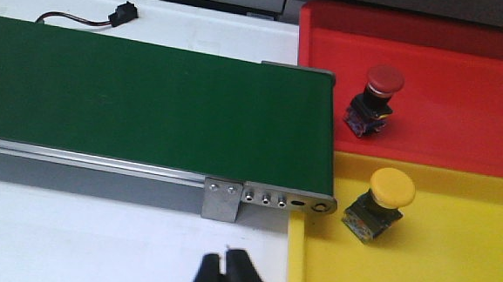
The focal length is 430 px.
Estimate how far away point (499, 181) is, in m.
0.436
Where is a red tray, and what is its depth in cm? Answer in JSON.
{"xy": [445, 124], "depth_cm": 51.4}
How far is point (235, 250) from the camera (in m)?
0.111
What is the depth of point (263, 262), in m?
0.397
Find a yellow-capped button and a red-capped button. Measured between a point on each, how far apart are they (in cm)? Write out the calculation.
Yellow-capped button: at (393, 189), depth ≈ 36.1 cm
Red-capped button: at (385, 78), depth ≈ 43.5 cm
Offset in the image plane ≈ 11.0 cm
Depth offset = 43.5 - 36.1 = 7.4 cm
Total distance = √(offset in the image plane² + depth offset²) = √(11.0² + 7.4²) = 13.3 cm
